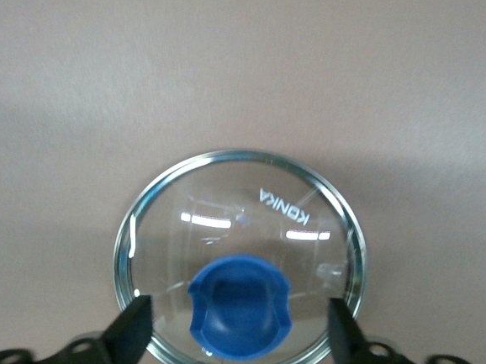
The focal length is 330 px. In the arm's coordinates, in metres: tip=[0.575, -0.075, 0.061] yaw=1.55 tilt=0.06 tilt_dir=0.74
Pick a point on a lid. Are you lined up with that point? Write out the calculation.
Lid: pixel (240, 209)
Spot straight below the gripper: (240, 306)
Gap right in the picture ≈ 0.000 m
Gap up in the picture ≈ 0.045 m
Picture right, in the arm's axes = (cos(yaw), sin(yaw)) = (cos(1.55), sin(1.55)) = (0.021, 1.000)
Picture up, in the arm's axes = (-sin(yaw), cos(yaw)) = (-1.000, 0.021)
Move = gap right × picture right + gap up × picture up = 0.000 × (0.021, 1.000) + 0.045 × (-1.000, 0.021) = (-0.045, 0.001) m
Goal = tip + move = (0.575, -0.075) + (-0.045, 0.001) = (0.530, -0.074) m
Length of the move = √((-0.045)² + 0.001²) = 0.045 m
Lined up (within 0.02 m)? 0.045 ≥ 0.02, so no
